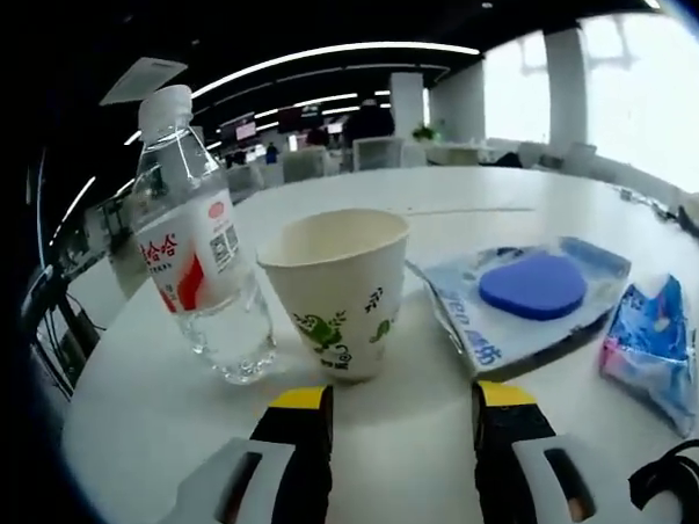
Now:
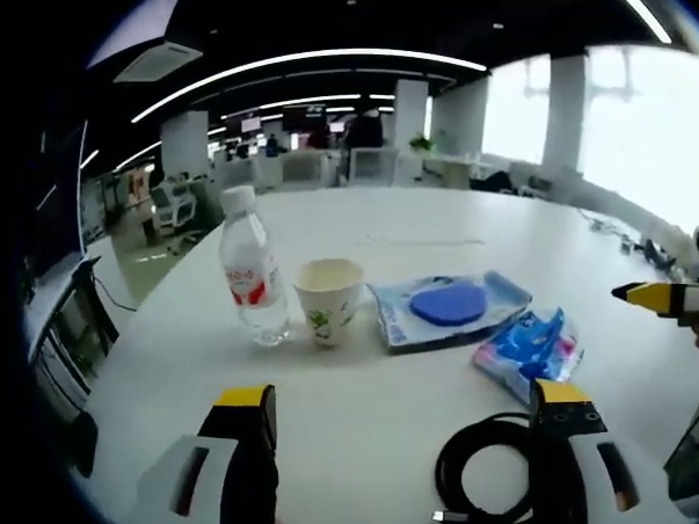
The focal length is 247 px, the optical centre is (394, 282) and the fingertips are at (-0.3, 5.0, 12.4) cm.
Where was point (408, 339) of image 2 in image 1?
[503, 353]
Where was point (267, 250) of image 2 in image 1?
[207, 193]
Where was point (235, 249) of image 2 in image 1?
[146, 200]
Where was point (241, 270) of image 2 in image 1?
[156, 240]
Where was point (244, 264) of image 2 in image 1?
[159, 226]
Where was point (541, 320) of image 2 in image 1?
[646, 296]
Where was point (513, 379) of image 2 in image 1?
[664, 388]
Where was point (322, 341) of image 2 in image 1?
[338, 373]
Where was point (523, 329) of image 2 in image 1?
[633, 312]
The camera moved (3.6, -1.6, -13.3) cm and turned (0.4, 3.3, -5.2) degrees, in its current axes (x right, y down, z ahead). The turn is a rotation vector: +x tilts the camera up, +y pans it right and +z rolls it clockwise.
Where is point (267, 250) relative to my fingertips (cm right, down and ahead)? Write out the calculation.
Same point in image 1: (207, 193)
Lens distortion: too large to triangulate
Depth ≈ 21.0 cm
Right of the camera ≈ -12.1 cm
Down from the camera ≈ -3.0 cm
Offset = (right, down, depth) − fingertips = (-12.1, -3.0, 21.0) − (-0.3, 5.0, 12.4) = (-11.8, -8.0, 8.6) cm
Would closing now pinch that exact spot? no
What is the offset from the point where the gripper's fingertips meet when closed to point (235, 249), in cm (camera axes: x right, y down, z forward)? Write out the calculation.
Same point in image 1: (146, 200)
Lens distortion: too large to triangulate
Depth ≈ 18.9 cm
Right of the camera ≈ -14.4 cm
Down from the camera ≈ -3.0 cm
Offset = (right, down, depth) − fingertips = (-14.4, -3.0, 18.9) − (-0.3, 5.0, 12.4) = (-14.1, -8.0, 6.5) cm
Would closing now pinch that exact spot? no
